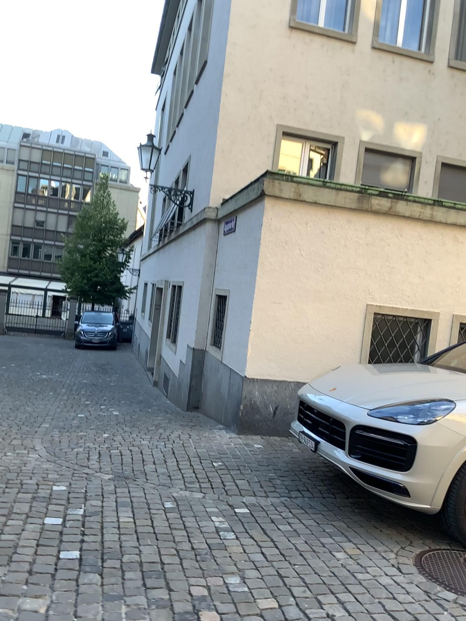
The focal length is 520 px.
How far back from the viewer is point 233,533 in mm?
3463

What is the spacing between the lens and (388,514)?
4.06 meters

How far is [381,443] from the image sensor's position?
12.0 ft

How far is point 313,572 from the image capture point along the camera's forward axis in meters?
3.00

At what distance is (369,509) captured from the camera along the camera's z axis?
4.16 meters

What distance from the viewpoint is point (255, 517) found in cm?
381

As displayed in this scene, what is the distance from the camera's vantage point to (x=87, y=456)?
4.93 metres

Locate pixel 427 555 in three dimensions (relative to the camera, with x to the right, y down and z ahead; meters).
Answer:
(1.28, 1.65, 3.38)

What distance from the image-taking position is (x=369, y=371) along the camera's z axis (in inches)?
183

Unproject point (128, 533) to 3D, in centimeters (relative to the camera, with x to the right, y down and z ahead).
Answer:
(-66, 147, 331)

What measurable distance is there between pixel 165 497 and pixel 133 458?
1049 mm

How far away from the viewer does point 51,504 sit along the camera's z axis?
3658mm

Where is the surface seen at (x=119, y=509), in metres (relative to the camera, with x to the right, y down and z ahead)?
(-0.81, 1.47, 3.69)

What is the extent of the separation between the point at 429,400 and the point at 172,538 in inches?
81.6
